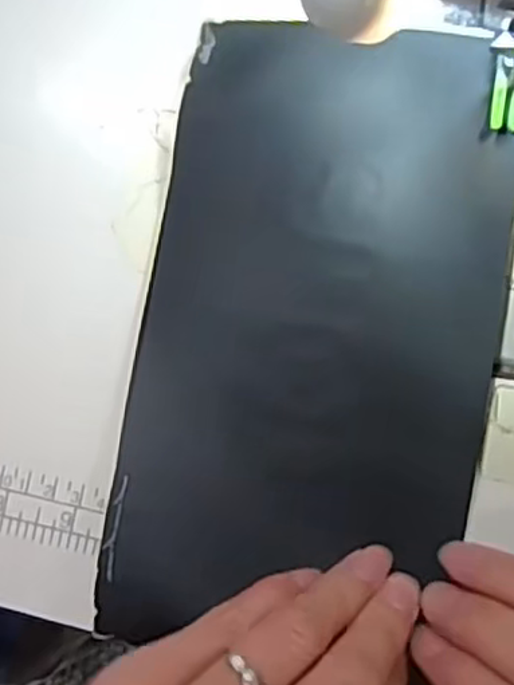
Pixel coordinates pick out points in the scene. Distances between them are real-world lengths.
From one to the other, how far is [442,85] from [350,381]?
0.098 metres

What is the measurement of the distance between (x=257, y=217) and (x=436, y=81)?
72mm

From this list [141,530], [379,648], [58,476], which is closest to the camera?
[379,648]

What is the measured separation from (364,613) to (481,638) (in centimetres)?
3.3

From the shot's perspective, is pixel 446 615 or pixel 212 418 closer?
pixel 446 615

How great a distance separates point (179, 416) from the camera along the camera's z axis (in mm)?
255

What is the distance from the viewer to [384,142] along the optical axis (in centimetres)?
26.0

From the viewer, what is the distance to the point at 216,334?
258mm

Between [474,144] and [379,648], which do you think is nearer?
[379,648]

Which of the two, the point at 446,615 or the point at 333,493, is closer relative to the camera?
the point at 446,615

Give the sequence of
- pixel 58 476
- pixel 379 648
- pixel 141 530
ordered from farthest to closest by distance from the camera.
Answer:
pixel 58 476, pixel 141 530, pixel 379 648

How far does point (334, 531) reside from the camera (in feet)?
0.833

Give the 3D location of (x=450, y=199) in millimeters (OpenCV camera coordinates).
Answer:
(61, -45, 256)

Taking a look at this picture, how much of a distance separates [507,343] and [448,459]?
0.041 metres

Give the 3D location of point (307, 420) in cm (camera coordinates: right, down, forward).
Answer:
(1.6, 2.5, 25.8)

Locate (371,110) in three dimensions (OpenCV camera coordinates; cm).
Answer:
(3.7, -7.4, 26.2)

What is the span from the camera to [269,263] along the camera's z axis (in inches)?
10.20

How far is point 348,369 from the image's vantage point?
25.7cm

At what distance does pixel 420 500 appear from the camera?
0.822 ft

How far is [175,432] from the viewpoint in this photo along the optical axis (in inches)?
10.03

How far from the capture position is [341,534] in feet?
0.832

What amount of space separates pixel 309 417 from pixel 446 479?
0.154 feet

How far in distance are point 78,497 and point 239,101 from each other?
142 mm
